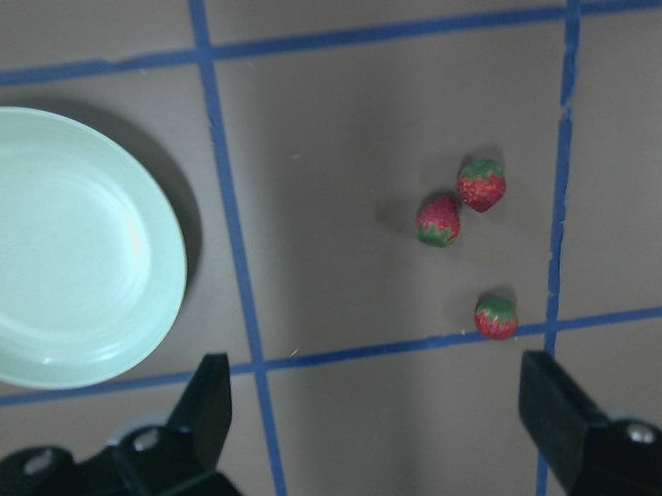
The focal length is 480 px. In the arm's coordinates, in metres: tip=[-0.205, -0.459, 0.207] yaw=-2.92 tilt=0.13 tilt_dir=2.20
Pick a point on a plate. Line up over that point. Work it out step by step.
Plate: at (93, 253)
Spot straight below the gripper: (346, 212)
Error right in the image ≈ -0.179 m
Error up in the image ≈ -0.022 m
Image right, in the arm's axes = (cos(yaw), sin(yaw)) = (cos(-2.92), sin(-2.92)) = (-0.976, -0.220)
Image up, in the arm's axes = (-sin(yaw), cos(yaw)) = (0.220, -0.976)
Move = error right × image right + error up × image up = -0.179 × (-0.976, -0.220) + (-0.022) × (0.220, -0.976) = (0.170, 0.061) m
Target = tip + move = (-0.205, -0.459) + (0.170, 0.061) = (-0.035, -0.398) m
Distance to move = √(0.170² + 0.061²) = 0.181 m
Lined up to begin with (within 0.02 m)? 0.181 ≥ 0.02, so no
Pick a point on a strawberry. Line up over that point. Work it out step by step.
Strawberry: at (481, 183)
Spot straight below the gripper: (346, 212)
Error right in the image ≈ 0.087 m
Error up in the image ≈ 0.024 m
Image right, in the arm's axes = (cos(yaw), sin(yaw)) = (cos(-2.92), sin(-2.92)) = (-0.976, -0.220)
Image up, in the arm's axes = (-sin(yaw), cos(yaw)) = (0.220, -0.976)
Move = error right × image right + error up × image up = 0.087 × (-0.976, -0.220) + 0.024 × (0.220, -0.976) = (-0.080, -0.043) m
Target = tip + move = (-0.205, -0.459) + (-0.080, -0.043) = (-0.285, -0.502) m
Distance to move = √((-0.080)² + (-0.043)²) = 0.091 m
Lined up to begin with (within 0.02 m)? 0.091 ≥ 0.02, so no
